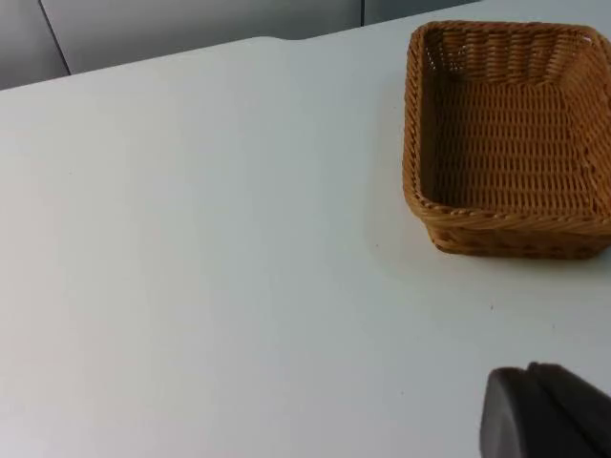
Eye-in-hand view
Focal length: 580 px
[request] I need the actual distance from the spot at (503, 443) to the spot at (32, 111), not the on-screen one. (Unit: centimetres) Round it. Digits only.
[reply] 70
[request] Need the farther of the spot at (381, 369) and the spot at (503, 443) from the camera.
[reply] spot at (381, 369)
[request] Could you estimate how far the spot at (496, 310) is from the camera? (Unit: centimetres) Round it. Digits only.
[reply] 48
[request] Is the distance from the camera to the spot at (32, 111) greater than the distance to the spot at (183, 315)?
[reply] Yep
